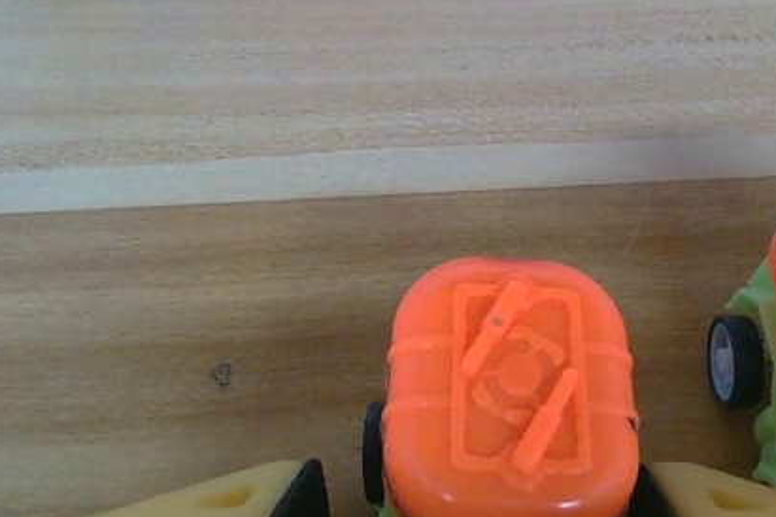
### Which side of the image is free of the orange-topped toy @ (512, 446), right or left?
Left.

### In a selfie-style mirrored version of this photo, is the orange-topped toy on the right side?
No.

